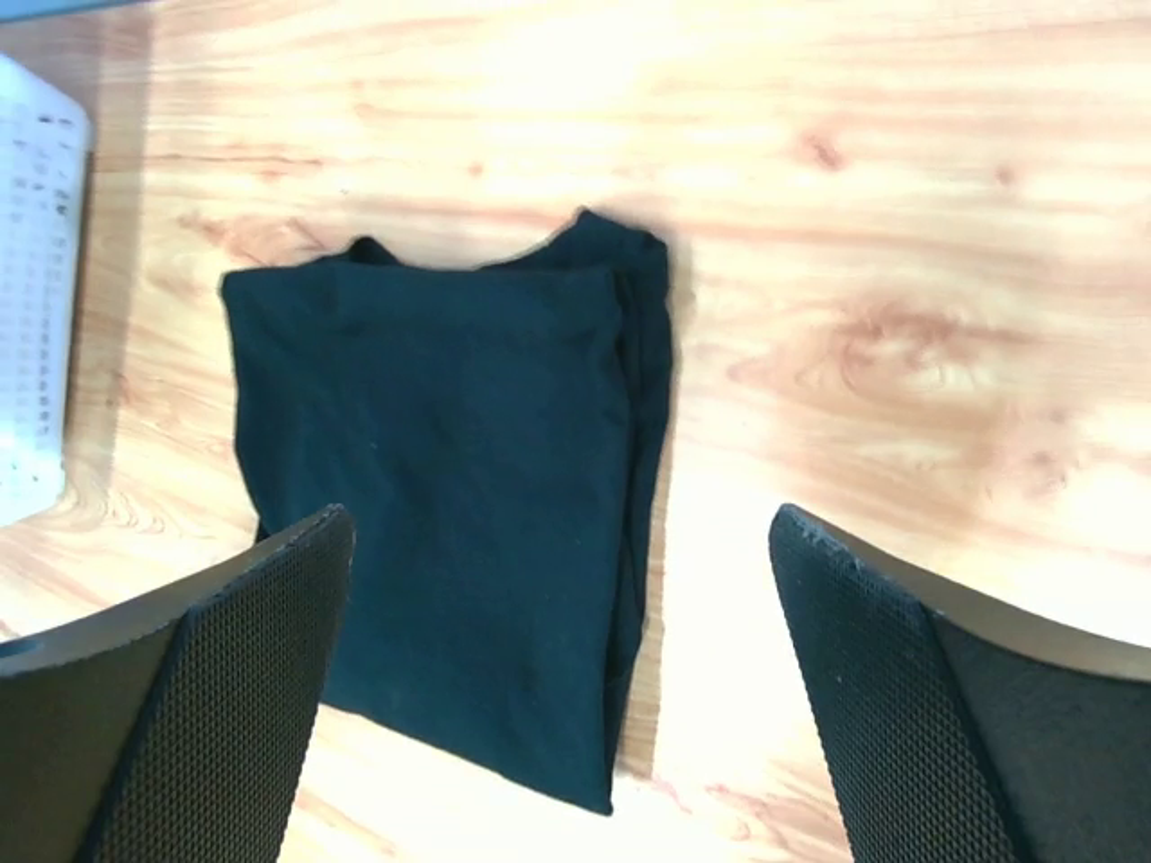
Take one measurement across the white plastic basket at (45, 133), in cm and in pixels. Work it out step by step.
True size ~ 27.7 cm
Opposite edges: (45, 83), (45, 507)
Apparent size = 507 - 83 = 424 px
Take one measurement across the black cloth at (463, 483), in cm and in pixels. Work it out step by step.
True size ~ 20.2 cm
Opposite edges: (444, 272), (489, 766)
Apparent size = sqrt((489 - 444)**2 + (766 - 272)**2) = 496 px
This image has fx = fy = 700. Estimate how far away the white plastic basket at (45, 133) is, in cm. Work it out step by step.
Distance from the camera = focal length * true size / apparent size = 700 * 27.7 / 424 = 45.7 cm
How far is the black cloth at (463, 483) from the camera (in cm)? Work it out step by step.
Distance from the camera = focal length * true size / apparent size = 700 * 20.2 / 496 = 28.5 cm
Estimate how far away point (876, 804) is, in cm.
10.1
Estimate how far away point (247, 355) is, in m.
0.33
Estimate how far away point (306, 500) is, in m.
0.33
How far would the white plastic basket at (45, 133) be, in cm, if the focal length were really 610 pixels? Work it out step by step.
Distance from the camera = focal length * true size / apparent size = 610 * 27.7 / 424 = 39.9 cm
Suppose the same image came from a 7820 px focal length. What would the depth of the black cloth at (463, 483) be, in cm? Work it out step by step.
Distance from the camera = focal length * true size / apparent size = 7820 * 20.2 / 496 = 318.5 cm
